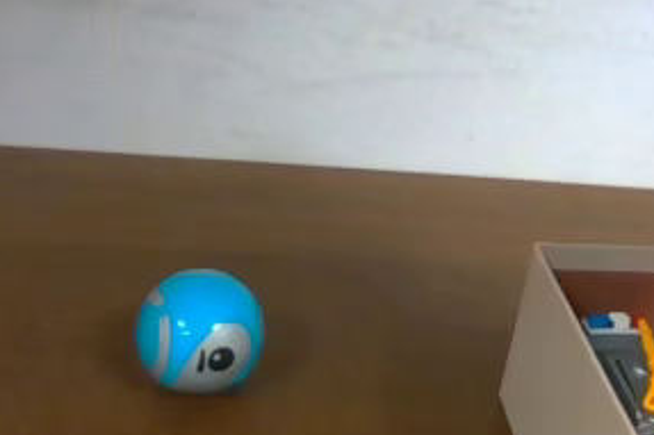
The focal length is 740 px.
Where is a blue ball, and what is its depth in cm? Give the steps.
Position in the image: (199, 319)
Edges: (135, 331), (263, 331)
Size in the image = 263 - 135 = 128 px
True size ≈ 5.8 cm
Distance = focal length · true size / size in the image = 740 · 5.8 / 128 = 33.5 cm
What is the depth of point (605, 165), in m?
0.65
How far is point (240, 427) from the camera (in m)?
0.35
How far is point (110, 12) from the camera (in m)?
0.54
